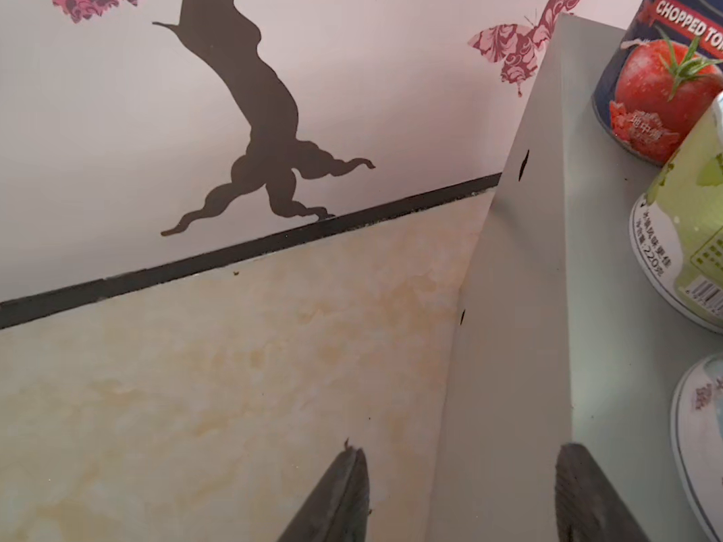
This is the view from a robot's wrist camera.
viewer distance to the spot at (x=710, y=194) ... 0.13 m
depth reading for the spot at (x=49, y=72) ... 0.41 m
d(the spot at (x=691, y=23), the spot at (x=663, y=314)) ... 0.11 m
the spot at (x=691, y=23) distance to camera ... 0.15 m
the spot at (x=663, y=314) depth from viewpoint ... 0.16 m
camera range to the spot at (x=379, y=359) ... 0.52 m
the spot at (x=270, y=159) z-depth ... 0.55 m
depth of the spot at (x=287, y=131) ... 0.53 m
